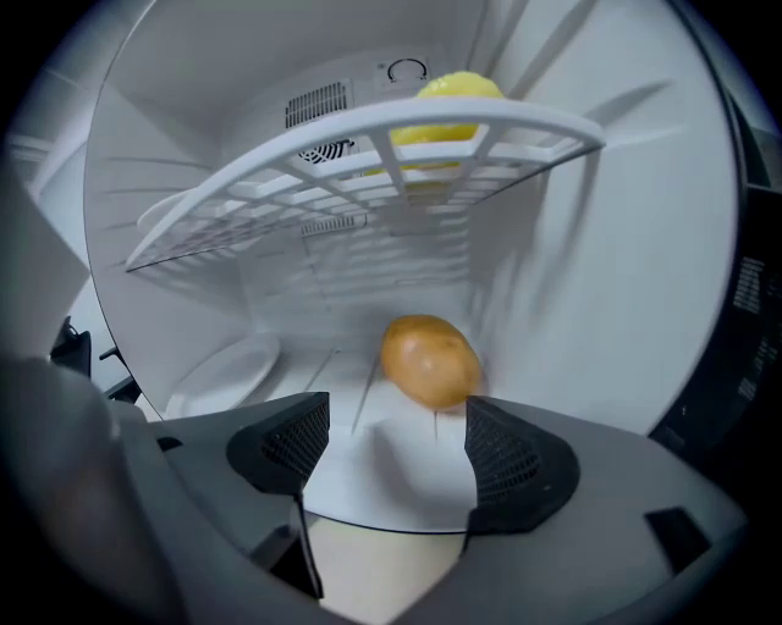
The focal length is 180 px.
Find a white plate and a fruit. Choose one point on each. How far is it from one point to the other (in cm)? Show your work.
White plate: pixel (240, 368), depth ≈ 17.8 cm
Fruit: pixel (428, 357), depth ≈ 12.7 cm
Difference across the image ≈ 21.1 cm
Depth difference = 17.8 - 12.7 = 5.1 cm
Straight-line distance = √(difference across the image² + depth difference²) = √(21.1² + 5.1²) = 21.7 cm
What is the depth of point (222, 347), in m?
0.213
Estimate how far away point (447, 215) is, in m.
0.188
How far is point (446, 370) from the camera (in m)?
0.120
